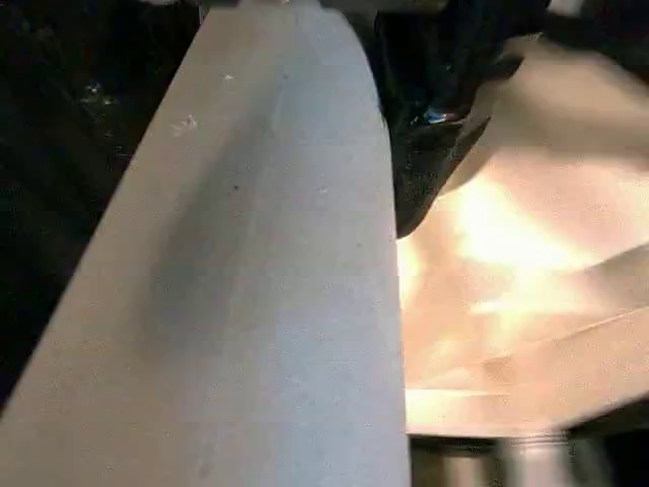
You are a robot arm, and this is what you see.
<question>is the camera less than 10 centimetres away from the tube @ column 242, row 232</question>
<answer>yes</answer>
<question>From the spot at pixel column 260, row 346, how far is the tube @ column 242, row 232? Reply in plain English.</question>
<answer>The estimated distance from the tube @ column 242, row 232 to the spot at pixel column 260, row 346 is 1.5 centimetres.</answer>
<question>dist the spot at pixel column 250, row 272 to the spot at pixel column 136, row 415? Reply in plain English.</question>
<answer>The 3D distance between the spot at pixel column 250, row 272 and the spot at pixel column 136, row 415 comes to 1.9 centimetres.</answer>
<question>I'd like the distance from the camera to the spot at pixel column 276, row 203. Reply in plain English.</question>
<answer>The range from the camera to the spot at pixel column 276, row 203 is 5.3 centimetres.</answer>
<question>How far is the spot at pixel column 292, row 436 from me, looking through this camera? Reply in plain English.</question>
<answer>Along the camera's viewing axis, the spot at pixel column 292, row 436 is 4.0 centimetres out.</answer>
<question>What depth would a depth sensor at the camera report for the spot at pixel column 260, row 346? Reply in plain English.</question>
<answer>Judging by eye, the spot at pixel column 260, row 346 is 4.3 centimetres from the camera.</answer>
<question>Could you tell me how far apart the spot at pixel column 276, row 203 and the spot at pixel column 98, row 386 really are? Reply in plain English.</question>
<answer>The estimated distance from the spot at pixel column 98, row 386 to the spot at pixel column 276, row 203 is 2.9 centimetres.</answer>
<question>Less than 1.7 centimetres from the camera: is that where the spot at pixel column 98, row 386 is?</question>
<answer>no</answer>
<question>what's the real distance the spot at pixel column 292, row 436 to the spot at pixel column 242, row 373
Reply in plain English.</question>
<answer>A string stretched from the spot at pixel column 292, row 436 to the spot at pixel column 242, row 373 would measure 0.8 centimetres.</answer>
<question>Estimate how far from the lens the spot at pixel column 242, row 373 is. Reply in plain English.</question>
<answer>From the viewpoint of this photo, the spot at pixel column 242, row 373 is 4.2 centimetres away.</answer>
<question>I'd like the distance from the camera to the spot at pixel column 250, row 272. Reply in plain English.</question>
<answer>The spot at pixel column 250, row 272 lies at roughly 4.8 centimetres from the camera.</answer>
